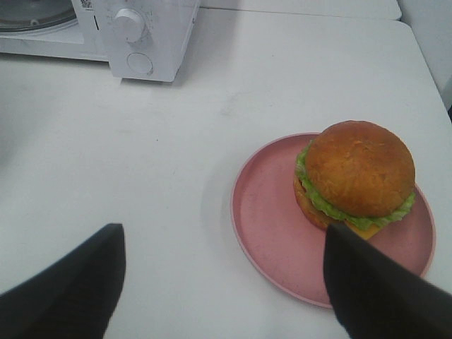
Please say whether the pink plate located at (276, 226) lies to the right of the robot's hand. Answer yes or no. Yes.
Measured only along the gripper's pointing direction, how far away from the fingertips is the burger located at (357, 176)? Approximately 0.172 meters.
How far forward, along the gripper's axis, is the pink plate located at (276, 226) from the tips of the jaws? Approximately 0.222 meters.
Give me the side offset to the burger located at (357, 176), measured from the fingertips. Right 0.115 meters.
